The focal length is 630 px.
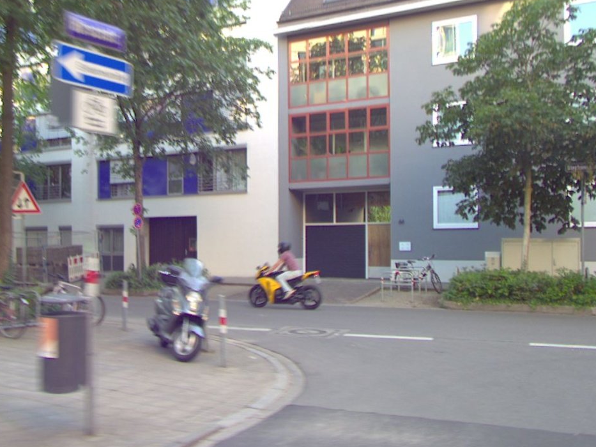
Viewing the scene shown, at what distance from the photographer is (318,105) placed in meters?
26.1

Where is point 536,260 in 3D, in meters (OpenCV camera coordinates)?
(6.78, 1.04, 20.37)

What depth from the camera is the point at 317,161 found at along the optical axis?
85.7 feet

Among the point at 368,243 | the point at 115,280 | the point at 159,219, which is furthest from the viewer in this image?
the point at 159,219

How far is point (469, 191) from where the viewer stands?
66.1 feet

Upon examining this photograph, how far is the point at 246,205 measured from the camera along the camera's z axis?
88.6 ft

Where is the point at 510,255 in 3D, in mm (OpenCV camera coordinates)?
(6153, 913, 20568)

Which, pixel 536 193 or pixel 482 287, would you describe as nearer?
pixel 482 287

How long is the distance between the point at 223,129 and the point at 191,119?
1.62 metres

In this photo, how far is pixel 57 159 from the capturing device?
1198 inches

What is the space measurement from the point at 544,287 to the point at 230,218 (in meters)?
13.3

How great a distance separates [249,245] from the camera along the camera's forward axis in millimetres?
26918

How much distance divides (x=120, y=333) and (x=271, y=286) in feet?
20.5

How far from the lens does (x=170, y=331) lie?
8937mm

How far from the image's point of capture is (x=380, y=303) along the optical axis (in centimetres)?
1838

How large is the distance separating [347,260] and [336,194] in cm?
270

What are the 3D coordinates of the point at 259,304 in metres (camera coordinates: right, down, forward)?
(-1.04, 2.06, 16.91)

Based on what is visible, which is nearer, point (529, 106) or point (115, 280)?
point (529, 106)

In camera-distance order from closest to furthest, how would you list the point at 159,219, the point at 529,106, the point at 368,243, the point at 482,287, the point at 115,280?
the point at 529,106, the point at 482,287, the point at 115,280, the point at 368,243, the point at 159,219

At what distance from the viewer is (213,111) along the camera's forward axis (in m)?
22.1

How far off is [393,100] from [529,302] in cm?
1037

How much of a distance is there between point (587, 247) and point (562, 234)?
3.34 meters

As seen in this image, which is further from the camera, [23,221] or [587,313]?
[23,221]
